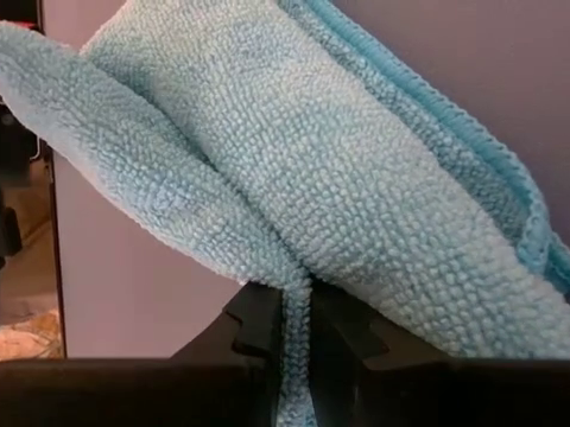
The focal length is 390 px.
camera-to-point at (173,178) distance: 0.09 m
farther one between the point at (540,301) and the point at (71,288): the point at (71,288)
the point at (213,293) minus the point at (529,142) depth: 0.07 m
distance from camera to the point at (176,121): 0.11 m
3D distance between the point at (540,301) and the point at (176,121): 0.09 m
